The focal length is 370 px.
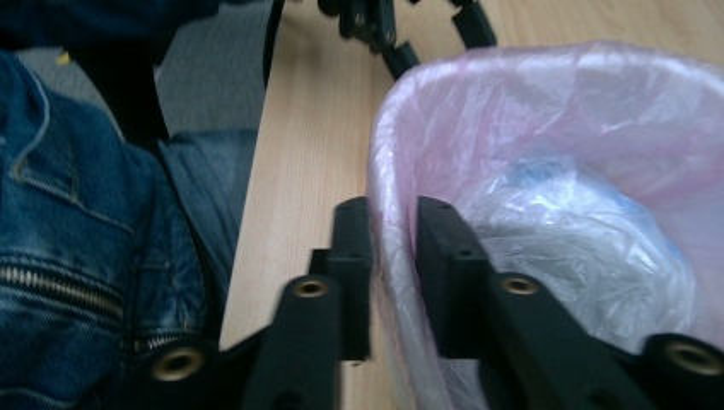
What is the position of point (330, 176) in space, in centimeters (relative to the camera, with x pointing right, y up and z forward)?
(-2.4, 2.2, 29.1)

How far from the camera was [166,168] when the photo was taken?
36.8 centimetres

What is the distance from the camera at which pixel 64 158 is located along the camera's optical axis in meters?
0.223

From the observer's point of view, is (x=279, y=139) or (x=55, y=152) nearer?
(x=55, y=152)

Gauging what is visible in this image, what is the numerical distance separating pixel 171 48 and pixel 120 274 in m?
1.350

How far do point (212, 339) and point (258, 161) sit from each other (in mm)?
145

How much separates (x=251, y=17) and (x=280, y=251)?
1.425m

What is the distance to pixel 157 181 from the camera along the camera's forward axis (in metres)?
0.335

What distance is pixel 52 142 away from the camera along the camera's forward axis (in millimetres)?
218

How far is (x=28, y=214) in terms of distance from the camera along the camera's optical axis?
18.8 centimetres

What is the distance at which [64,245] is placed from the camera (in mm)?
200

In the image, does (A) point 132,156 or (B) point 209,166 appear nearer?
(A) point 132,156

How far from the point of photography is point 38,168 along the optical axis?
203mm

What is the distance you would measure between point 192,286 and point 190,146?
0.172 metres

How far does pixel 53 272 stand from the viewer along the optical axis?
0.189 meters

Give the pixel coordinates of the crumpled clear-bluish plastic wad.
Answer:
(579, 248)

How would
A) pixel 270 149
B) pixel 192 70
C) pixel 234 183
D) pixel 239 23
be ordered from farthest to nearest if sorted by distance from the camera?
pixel 239 23, pixel 192 70, pixel 234 183, pixel 270 149

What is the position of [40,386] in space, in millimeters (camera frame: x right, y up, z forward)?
(-160, -91, 184)
